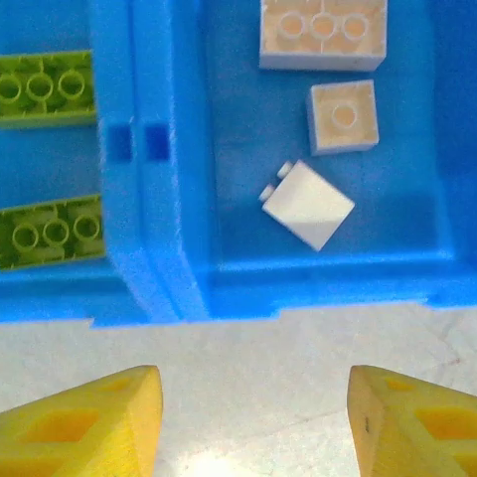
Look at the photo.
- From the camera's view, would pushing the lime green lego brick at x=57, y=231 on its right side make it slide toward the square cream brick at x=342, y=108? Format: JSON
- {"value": "no"}
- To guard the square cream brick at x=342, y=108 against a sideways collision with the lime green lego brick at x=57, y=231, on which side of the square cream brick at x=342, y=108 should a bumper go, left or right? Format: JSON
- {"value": "left"}
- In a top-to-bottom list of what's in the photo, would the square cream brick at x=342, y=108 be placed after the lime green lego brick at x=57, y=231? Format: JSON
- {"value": "no"}
